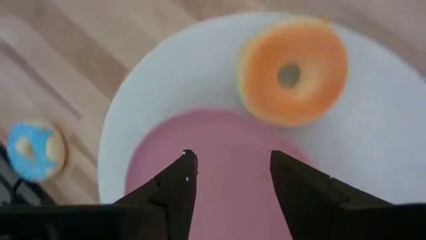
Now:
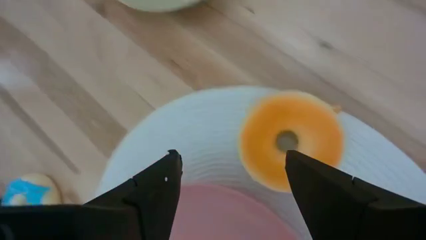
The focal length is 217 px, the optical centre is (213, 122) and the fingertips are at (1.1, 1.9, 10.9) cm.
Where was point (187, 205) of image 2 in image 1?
[191, 137]
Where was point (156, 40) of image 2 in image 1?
out of view
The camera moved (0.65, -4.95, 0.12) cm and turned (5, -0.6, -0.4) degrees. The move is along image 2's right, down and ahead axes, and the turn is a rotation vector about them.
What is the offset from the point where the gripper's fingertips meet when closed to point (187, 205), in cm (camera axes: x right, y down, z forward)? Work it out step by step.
In image 1: (191, 137)
Lens distortion: small
With the camera's turn undone = (191, 137) rotated by (-5, 0.6, 0.4) degrees = (193, 156)
Shift in y = 156 - 205 = -49 px
Pixels from centre = 156 - 122 = 34 px
Depth = (focal length * move down - pixels from centre * move ahead) / shift = (217 * (-4.95) - 34 * 0.12) / (-49) = (-1074.15 - 4.08) / (-49) = -1078.23 / (-49) = 22.0 cm
Right of the camera = (x - centre x) * depth / focal length = (187 - 213) * 22.0 / 217 = -2.6 cm
Down from the camera = (y - centre y) * depth / focal length = (205 - 122) * 22.0 / 217 = 8.4 cm
Offset = (right, down, depth) - fingertips = (-2.6, 8.4, 22.0) - (1.1, 1.9, 10.9) = (-3.7, 6.5, 11.1) cm
Between the fingers? no
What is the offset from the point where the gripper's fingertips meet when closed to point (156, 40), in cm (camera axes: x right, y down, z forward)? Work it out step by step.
In image 1: out of view, so can't triangulate
Depth by eye ~ 23.6 cm
Right of the camera = (x - centre x) * depth / focal length = (156 - 213) * 23.6 / 217 = -6.2 cm
Down from the camera = (y - centre y) * depth / focal length = (40 - 122) * 23.6 / 217 = -8.9 cm
Offset = (right, down, depth) - fingertips = (-6.2, -8.9, 23.6) - (1.1, 1.9, 10.9) = (-7.3, -10.8, 12.7) cm
Between the fingers? no
